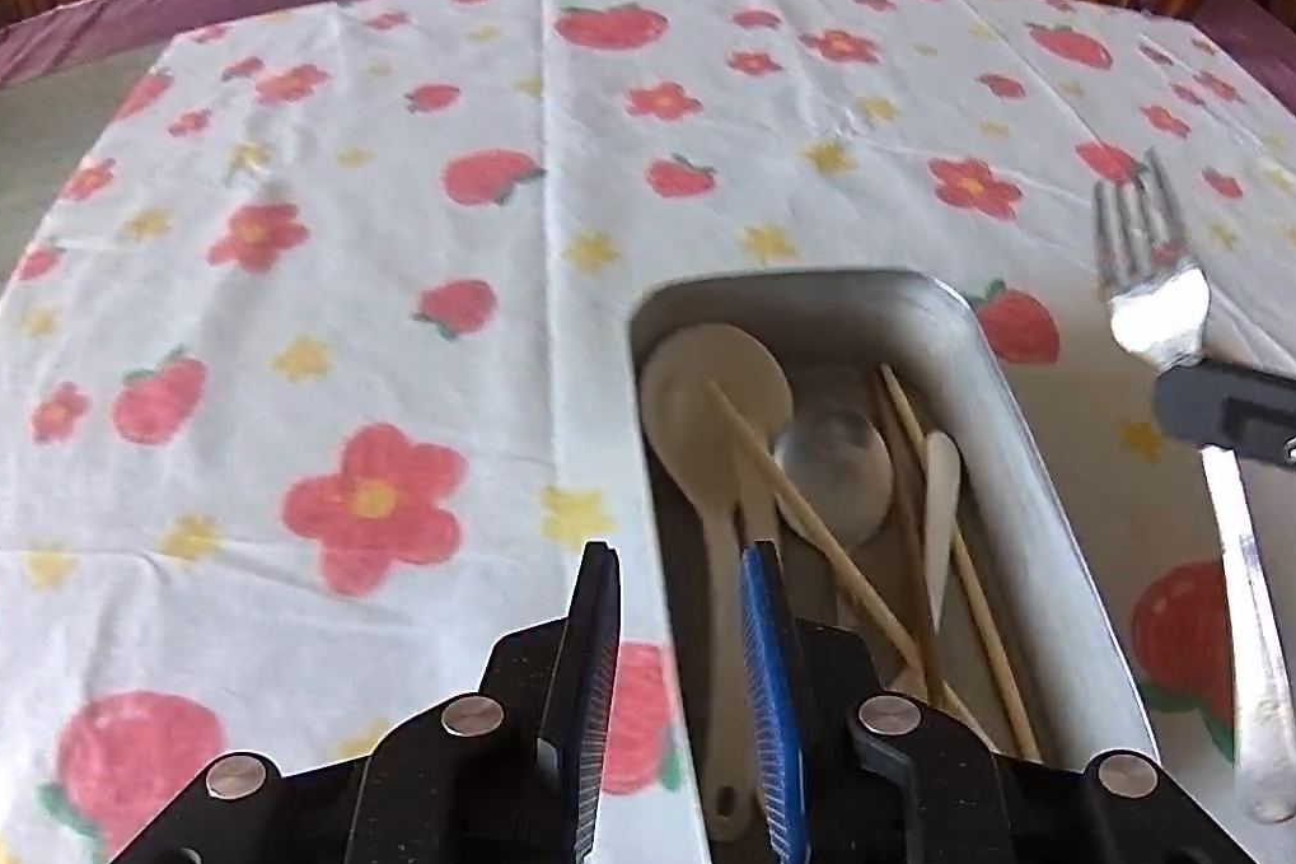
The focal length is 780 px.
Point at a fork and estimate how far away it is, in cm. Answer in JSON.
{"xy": [1152, 284], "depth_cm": 16.1}
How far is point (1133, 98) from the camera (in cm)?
51.1
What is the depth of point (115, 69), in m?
0.507
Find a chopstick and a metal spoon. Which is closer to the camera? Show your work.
Chopstick: at (906, 410), depth ≈ 29.0 cm
Metal spoon: at (834, 457), depth ≈ 26.1 cm
Comparison: 26.1 < 29.0
Closer to the camera: metal spoon
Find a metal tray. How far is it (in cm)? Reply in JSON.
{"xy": [827, 325], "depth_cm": 28.9}
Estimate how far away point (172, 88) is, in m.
0.471
